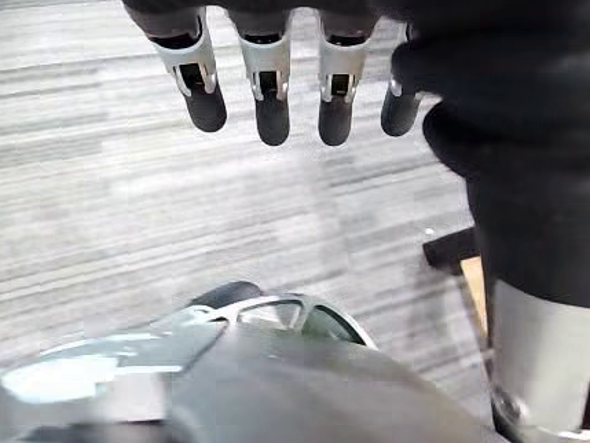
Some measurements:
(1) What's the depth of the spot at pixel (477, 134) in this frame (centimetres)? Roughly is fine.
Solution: about 6 centimetres
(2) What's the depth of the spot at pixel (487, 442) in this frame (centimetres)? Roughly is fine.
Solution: about 9 centimetres
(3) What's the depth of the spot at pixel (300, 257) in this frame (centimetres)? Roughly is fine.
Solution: about 63 centimetres
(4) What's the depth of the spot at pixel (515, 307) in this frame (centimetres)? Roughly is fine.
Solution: about 7 centimetres
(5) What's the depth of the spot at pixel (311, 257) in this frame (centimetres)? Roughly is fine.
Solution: about 63 centimetres
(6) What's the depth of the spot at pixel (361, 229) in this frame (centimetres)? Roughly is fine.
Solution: about 66 centimetres
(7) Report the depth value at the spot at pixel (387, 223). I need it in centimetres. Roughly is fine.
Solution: about 67 centimetres
